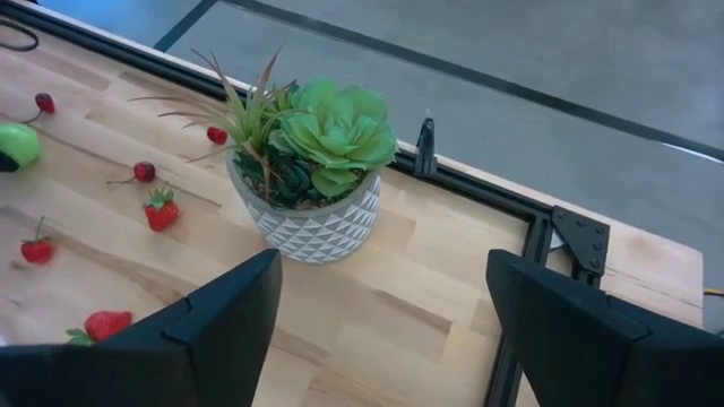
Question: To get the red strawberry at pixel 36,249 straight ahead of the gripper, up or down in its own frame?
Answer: down

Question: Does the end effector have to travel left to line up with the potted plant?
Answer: yes

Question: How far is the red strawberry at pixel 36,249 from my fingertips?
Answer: approximately 16.9 in

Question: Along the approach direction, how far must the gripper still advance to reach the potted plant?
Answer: approximately 6.5 in

